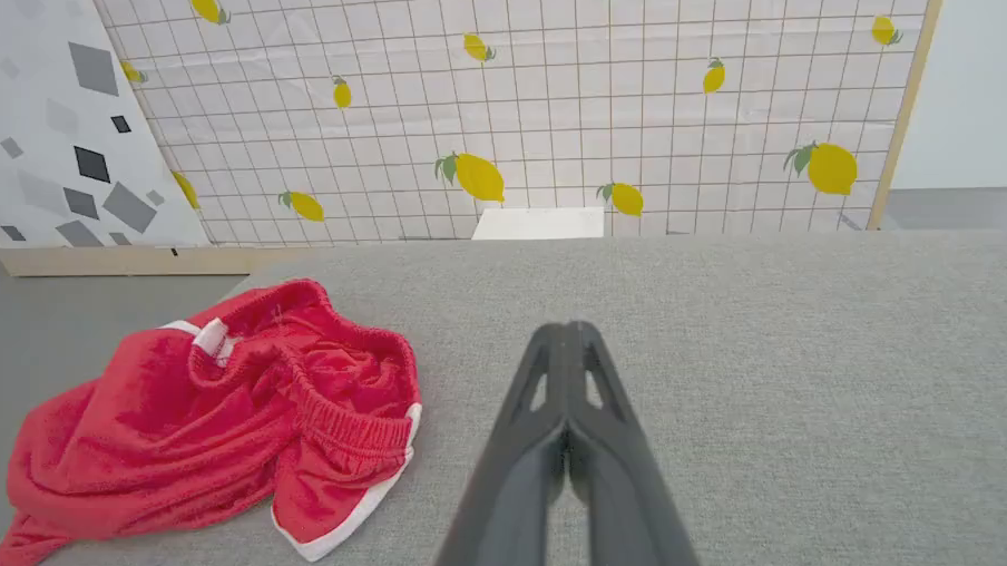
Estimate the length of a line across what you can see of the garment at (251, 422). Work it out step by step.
Physical size ≈ 20.5 cm
Edges: (18, 435), (420, 414)
Size in the image = √((420 - 18)² + (435 - 414)²) = 403 px
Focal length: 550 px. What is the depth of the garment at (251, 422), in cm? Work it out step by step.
Distance from the camera = focal length × physical size / size in the image = 550 × 20.5 / 403 = 28.0 cm
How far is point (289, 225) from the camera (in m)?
1.06
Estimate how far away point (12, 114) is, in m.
0.96
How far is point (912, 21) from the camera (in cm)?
74.4
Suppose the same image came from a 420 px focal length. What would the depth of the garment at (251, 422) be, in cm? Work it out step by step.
Distance from the camera = focal length × physical size / size in the image = 420 × 20.5 / 403 = 21.4 cm
